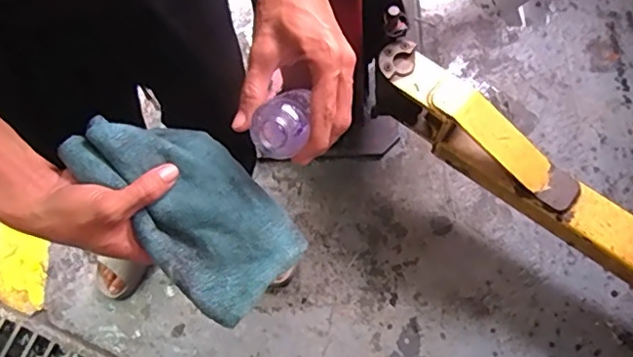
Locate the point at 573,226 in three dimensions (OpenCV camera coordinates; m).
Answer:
(0.509, 0.096, 1.082)

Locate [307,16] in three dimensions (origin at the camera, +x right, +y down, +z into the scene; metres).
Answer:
(-0.007, -0.125, 0.421)

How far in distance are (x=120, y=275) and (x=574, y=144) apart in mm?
1181

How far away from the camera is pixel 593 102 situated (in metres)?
1.439

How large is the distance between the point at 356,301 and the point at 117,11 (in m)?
0.949

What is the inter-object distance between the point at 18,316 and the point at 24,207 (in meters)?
1.098

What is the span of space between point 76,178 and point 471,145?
2.722 feet

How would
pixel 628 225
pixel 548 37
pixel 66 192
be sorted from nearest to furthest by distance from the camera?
1. pixel 66 192
2. pixel 628 225
3. pixel 548 37

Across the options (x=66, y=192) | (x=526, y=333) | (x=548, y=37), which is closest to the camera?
(x=66, y=192)

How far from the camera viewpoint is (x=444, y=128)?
109.7 centimetres

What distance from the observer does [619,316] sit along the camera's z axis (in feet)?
4.060

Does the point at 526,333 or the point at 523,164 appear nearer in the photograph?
the point at 523,164

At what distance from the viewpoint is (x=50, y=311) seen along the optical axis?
1.366 metres

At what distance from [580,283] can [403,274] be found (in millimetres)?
410

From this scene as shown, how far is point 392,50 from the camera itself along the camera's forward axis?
109.5 centimetres

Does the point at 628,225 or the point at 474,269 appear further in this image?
the point at 474,269

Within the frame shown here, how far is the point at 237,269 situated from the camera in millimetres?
470

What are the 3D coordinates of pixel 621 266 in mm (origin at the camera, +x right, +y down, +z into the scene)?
(597, 172, 1067)

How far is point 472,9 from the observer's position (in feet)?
5.181

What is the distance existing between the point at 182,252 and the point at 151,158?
0.272 feet

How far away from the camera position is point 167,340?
1.314 meters

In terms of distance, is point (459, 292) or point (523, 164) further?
point (459, 292)

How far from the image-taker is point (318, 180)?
139.3cm
